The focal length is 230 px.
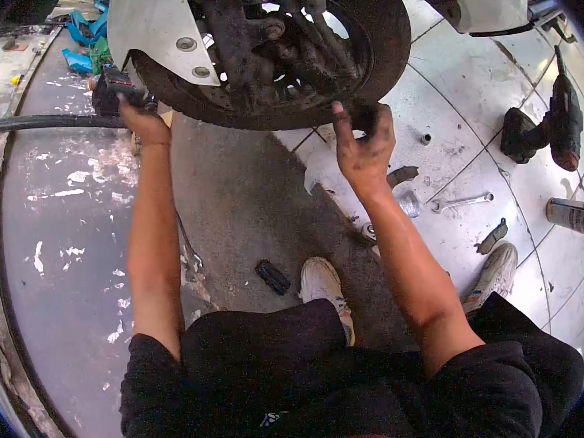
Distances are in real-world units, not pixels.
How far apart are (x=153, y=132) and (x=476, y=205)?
0.658 meters

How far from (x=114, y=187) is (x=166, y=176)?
64.1 centimetres

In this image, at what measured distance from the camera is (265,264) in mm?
629

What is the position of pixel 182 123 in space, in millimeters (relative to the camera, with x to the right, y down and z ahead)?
(-402, -352, 709)

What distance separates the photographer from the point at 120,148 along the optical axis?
0.817 meters

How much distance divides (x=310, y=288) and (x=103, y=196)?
2.667 feet

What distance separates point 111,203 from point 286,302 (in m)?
0.731

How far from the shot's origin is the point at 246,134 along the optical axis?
602mm

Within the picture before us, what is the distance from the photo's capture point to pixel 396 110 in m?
0.432

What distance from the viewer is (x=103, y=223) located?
58.3 centimetres

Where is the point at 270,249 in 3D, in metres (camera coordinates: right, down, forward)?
(-0.060, 0.084, 0.616)

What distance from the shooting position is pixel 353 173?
0.283 m

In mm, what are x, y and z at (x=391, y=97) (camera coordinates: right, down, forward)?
(235, -280, 431)

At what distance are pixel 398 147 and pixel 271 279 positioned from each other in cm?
48.0

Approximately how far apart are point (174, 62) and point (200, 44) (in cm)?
4.0

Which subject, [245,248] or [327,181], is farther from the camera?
[245,248]

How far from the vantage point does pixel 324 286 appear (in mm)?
512

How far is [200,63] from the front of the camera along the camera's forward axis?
0.180 metres

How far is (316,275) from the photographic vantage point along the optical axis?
524 mm
